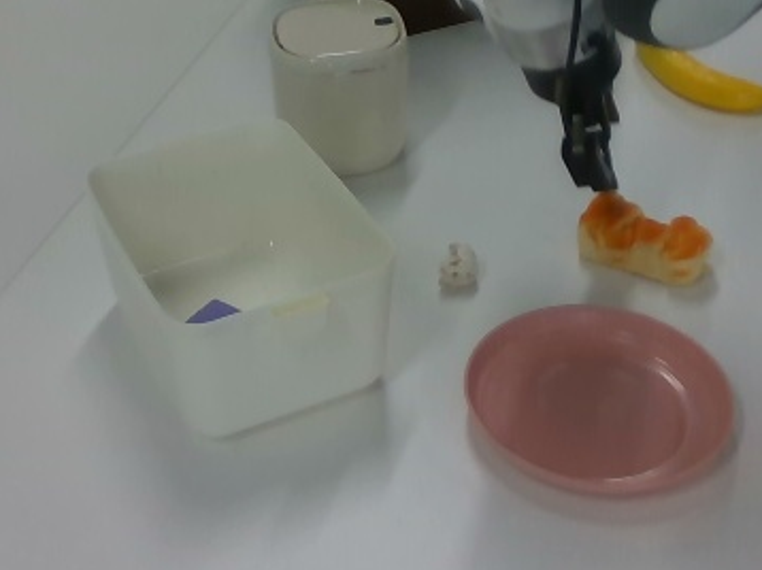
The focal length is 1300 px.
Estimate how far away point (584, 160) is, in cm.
101.0
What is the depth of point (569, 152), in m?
1.007
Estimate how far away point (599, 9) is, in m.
0.927
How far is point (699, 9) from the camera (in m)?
0.793
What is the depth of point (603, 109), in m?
1.026
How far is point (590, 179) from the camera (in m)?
1.045
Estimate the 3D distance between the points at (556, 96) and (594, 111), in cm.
4.6
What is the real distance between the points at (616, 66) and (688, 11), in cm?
19.8
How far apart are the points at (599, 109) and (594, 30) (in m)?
0.107
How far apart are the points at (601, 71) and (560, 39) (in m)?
0.067
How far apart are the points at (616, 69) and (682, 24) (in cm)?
19.2
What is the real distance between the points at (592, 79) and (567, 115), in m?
0.043
